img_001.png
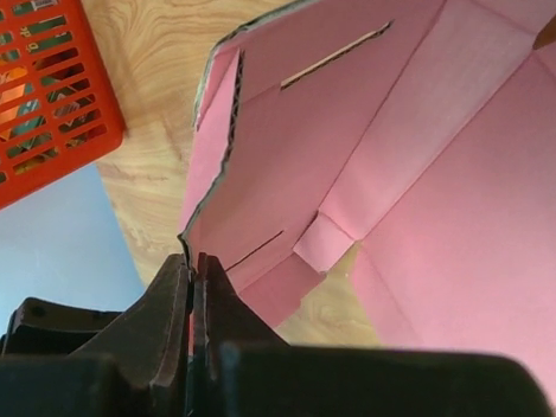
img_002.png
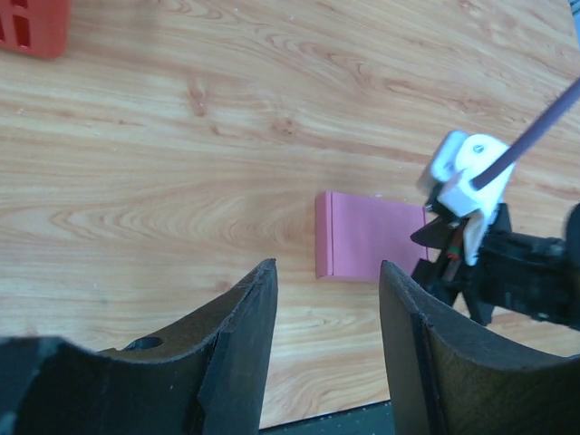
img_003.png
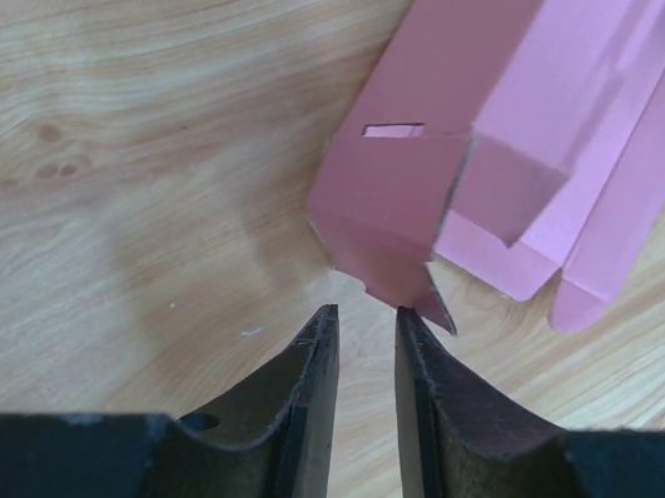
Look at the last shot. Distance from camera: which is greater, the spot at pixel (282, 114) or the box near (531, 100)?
spot at pixel (282, 114)
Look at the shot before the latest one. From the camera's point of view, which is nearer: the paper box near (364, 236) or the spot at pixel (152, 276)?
spot at pixel (152, 276)
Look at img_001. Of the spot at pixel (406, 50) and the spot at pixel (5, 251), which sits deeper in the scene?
spot at pixel (5, 251)
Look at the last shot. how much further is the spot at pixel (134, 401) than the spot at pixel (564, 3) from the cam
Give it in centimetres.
5.9
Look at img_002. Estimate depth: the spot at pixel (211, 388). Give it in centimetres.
6.7
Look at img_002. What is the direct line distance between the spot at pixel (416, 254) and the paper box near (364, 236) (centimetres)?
6.8
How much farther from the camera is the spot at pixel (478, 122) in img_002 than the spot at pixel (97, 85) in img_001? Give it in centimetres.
10.3
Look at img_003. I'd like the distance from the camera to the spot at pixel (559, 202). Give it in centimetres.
21.0
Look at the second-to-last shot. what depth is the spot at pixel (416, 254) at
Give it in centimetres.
40.4
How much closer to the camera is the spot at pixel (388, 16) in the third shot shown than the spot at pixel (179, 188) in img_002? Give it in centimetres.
14.8
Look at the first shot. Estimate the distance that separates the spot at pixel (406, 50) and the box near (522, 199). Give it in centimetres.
5.4
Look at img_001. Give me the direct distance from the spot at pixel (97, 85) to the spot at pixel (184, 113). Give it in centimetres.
14.7
